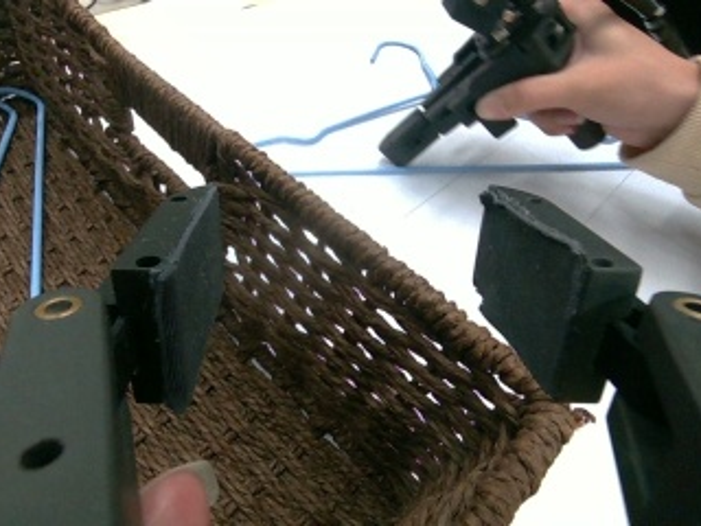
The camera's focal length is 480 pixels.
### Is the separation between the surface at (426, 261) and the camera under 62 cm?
yes

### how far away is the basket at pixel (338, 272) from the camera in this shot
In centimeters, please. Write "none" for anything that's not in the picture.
16.6

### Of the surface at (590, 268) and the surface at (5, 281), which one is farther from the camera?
surface at (5, 281)

